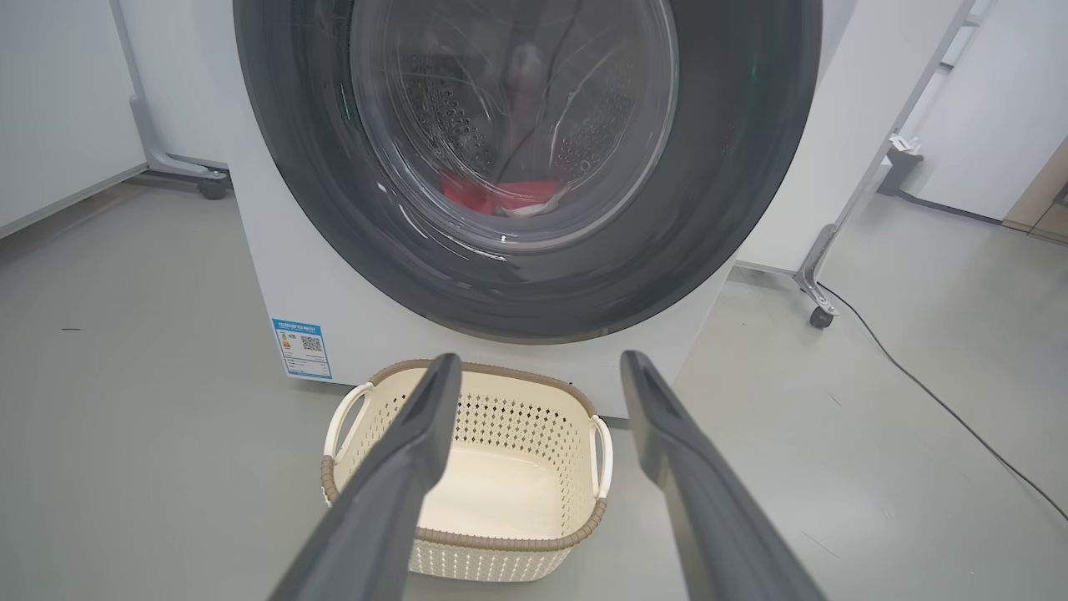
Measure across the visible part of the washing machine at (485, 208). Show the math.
True span ≈ 49.1 cm
Edge pixels: (239, 208), (765, 208)
Apparent span = 765 - 239 = 526 px
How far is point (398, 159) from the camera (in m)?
0.396
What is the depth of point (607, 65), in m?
0.378
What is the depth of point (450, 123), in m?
0.416
